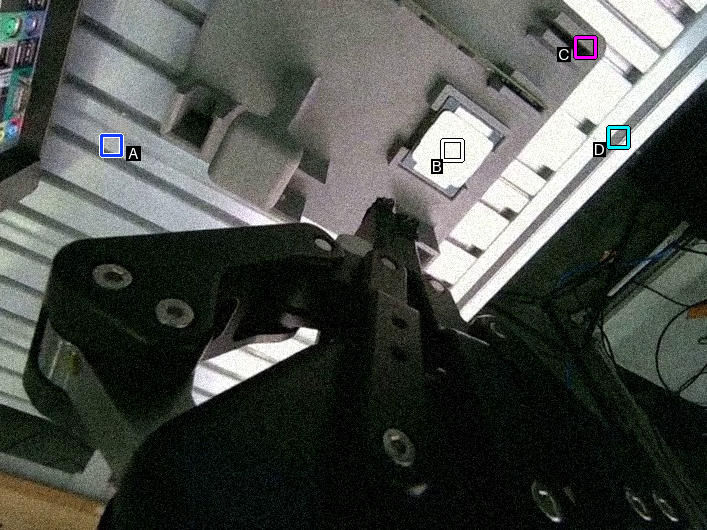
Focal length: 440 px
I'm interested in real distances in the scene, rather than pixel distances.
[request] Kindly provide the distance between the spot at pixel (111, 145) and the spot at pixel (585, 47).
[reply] about 318mm
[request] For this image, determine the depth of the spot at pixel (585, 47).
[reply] about 248mm
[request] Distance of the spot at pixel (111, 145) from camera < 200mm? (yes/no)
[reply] no
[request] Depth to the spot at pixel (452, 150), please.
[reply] about 291mm
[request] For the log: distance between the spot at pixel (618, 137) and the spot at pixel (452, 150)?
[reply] about 123mm
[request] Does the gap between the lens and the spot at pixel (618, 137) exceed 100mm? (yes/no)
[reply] yes
